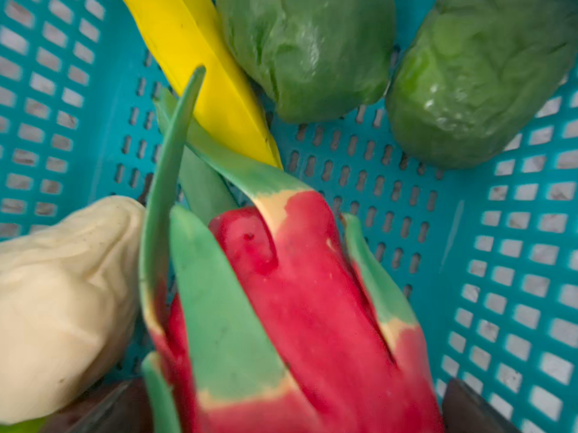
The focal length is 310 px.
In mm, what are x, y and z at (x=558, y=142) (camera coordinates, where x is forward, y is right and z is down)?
(110, 98, -25)

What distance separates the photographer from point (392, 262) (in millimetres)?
153

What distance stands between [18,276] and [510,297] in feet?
0.587

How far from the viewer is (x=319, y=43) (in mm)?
100

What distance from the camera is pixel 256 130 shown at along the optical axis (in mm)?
130

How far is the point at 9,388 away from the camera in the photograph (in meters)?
0.108

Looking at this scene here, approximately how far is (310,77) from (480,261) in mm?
102

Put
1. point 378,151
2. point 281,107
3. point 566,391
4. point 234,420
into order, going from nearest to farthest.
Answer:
point 234,420 < point 566,391 < point 281,107 < point 378,151

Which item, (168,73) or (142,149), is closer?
(168,73)

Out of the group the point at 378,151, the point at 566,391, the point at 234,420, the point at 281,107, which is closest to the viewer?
the point at 234,420

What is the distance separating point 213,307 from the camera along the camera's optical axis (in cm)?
7.9

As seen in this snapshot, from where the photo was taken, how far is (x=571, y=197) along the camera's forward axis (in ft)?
0.330

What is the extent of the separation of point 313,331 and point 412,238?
9.4 centimetres

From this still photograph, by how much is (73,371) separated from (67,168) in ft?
0.305

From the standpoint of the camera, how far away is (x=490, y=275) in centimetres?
12.5

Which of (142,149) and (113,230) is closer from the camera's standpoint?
(113,230)

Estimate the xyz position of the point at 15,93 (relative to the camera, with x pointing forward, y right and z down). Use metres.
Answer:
(0.131, -0.115, -0.049)

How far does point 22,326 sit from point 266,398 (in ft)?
0.315

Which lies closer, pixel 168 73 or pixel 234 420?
pixel 234 420

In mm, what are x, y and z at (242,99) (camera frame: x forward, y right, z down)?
(130, -20, -46)

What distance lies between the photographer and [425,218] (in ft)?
0.495

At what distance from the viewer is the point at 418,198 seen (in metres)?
0.153

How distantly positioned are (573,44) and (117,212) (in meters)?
0.178
